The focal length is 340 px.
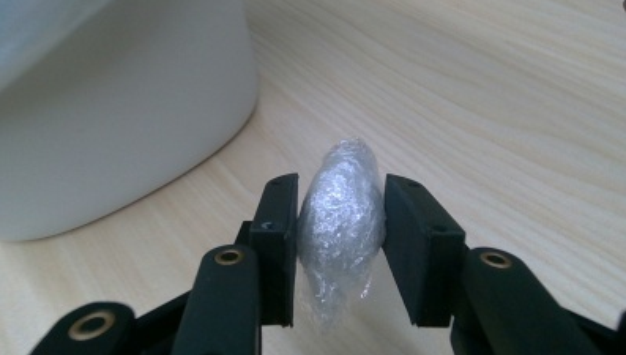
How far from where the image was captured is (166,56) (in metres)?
0.139

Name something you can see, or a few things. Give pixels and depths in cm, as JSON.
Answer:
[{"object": "crumpled plastic wad", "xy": [341, 224], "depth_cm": 8.7}]

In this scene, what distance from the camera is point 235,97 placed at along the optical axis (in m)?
0.181

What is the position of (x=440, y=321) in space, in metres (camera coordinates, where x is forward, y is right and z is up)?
(0.077, 0.029, -0.032)

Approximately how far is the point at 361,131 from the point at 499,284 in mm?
144

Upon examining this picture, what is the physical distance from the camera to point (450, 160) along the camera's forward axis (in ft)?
0.602

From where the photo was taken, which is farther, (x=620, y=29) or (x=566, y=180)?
(x=620, y=29)

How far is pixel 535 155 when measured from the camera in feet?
0.594

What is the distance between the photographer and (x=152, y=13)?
0.123 m

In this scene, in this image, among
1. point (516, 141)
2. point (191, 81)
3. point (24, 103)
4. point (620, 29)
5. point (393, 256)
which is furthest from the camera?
point (620, 29)

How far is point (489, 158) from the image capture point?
0.182 meters

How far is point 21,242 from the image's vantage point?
17.5cm

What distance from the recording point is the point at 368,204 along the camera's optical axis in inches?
3.58

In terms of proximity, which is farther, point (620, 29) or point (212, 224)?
point (620, 29)

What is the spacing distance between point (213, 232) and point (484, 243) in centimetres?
12.9

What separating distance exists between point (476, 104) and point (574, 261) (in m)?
0.096

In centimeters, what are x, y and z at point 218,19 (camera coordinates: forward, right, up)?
(15.1, -4.2, 7.0)

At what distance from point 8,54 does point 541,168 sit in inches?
8.58
